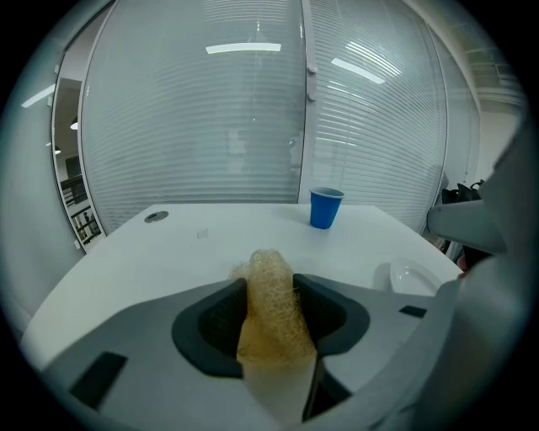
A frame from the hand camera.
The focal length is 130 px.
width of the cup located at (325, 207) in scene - 5.3 cm.
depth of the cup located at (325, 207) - 22.8 cm.
